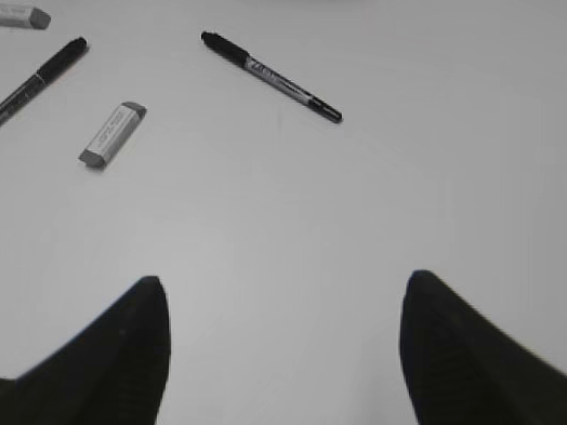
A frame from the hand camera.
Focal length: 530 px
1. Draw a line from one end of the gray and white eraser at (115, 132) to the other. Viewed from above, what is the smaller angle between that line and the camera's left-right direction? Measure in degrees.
63 deg
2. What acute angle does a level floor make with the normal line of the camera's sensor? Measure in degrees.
64 deg
